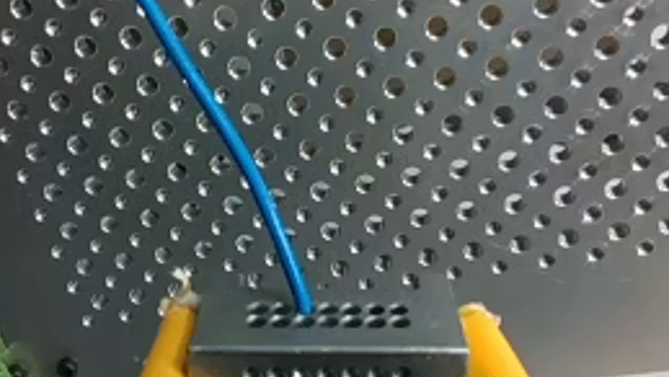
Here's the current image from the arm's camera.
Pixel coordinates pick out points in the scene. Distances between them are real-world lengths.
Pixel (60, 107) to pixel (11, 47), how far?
0.030 metres
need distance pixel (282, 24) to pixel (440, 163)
0.086 metres
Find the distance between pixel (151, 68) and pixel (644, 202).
0.212 metres
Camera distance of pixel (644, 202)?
0.329 metres
